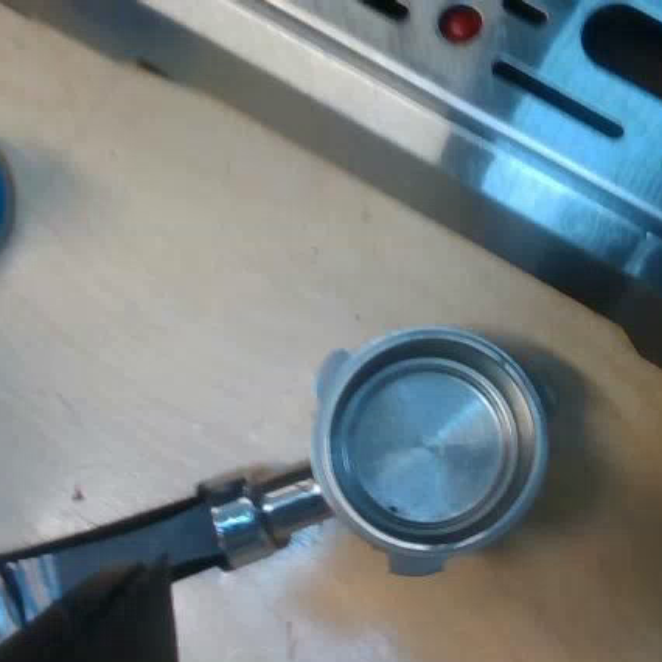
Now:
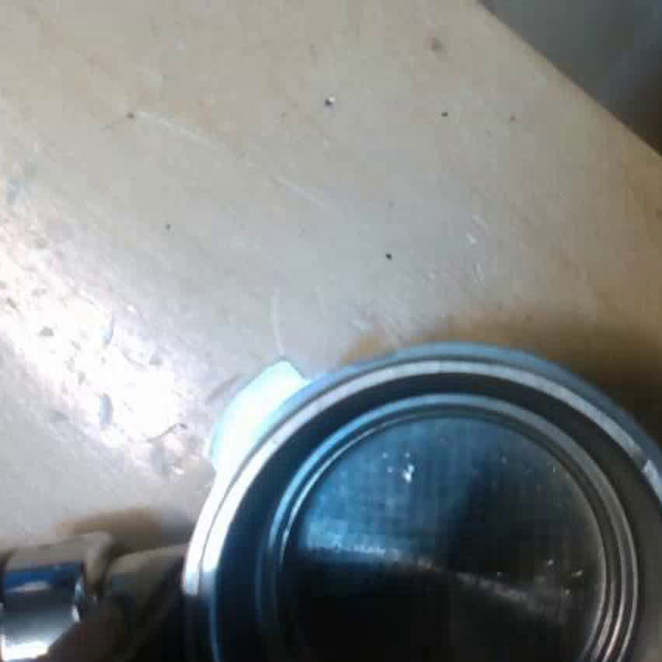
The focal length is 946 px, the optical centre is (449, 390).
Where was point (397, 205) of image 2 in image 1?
[358, 294]
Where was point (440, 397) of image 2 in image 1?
[397, 366]
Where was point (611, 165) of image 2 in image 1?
[459, 258]
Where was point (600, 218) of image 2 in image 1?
[459, 284]
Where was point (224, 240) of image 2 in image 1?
[273, 325]
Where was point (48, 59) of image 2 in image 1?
[172, 251]
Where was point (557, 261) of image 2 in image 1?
[441, 308]
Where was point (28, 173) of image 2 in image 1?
[168, 308]
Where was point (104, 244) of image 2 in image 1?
[212, 337]
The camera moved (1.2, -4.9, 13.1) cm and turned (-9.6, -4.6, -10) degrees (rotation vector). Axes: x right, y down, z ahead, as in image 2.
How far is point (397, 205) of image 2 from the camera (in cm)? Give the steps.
Same point in image 1: (358, 294)
Lens distortion: small
With the camera's turn undone = (358, 294) rotated by (9.6, 4.6, 10) degrees = (465, 123)
Disparity in y = 123 - 205 = -82 px
Pixels from centre = 123 - 390 = -267 px
Depth = (focal length * move down - pixels from centre * move ahead) / disparity = (946 * (-4.9) - (-267) * 13.1) / (-82) = (-4635.4 - (-3497.7)) / (-82) = -1137.7 / (-82) = 13.9 cm
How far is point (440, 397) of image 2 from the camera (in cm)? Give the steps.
Same point in image 1: (397, 366)
Lens distortion: small
With the camera's turn undone = (397, 366) rotated by (9.6, 4.6, 10) degrees = (492, 204)
Disparity in y = 204 - 397 = -193 px
Pixels from centre = 204 - 390 = -186 px
Depth = (focal length * move down - pixels from centre * move ahead) / disparity = (946 * (-4.9) - (-186) * 13.1) / (-193) = (-4635.4 - (-2436.6)) / (-193) = -2198.8 / (-193) = 11.4 cm
